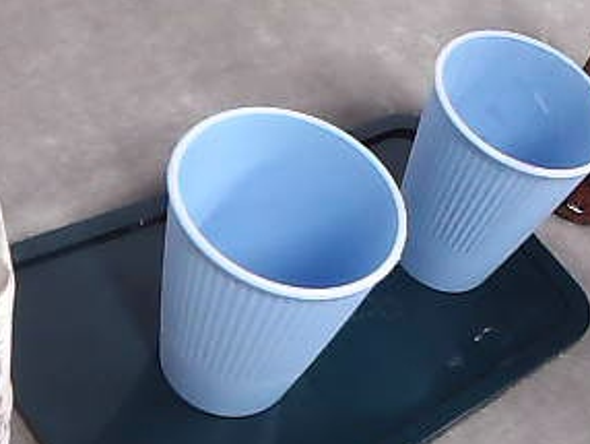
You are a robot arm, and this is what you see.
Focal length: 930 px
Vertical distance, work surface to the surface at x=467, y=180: 3.5 inches
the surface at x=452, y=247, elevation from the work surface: 1.7 inches
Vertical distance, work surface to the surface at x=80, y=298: 0.0 inches
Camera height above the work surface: 13.9 inches
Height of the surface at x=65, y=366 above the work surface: 0.0 inches
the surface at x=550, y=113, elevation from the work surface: 3.6 inches
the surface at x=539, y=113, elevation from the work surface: 3.4 inches
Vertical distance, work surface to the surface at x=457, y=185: 3.3 inches
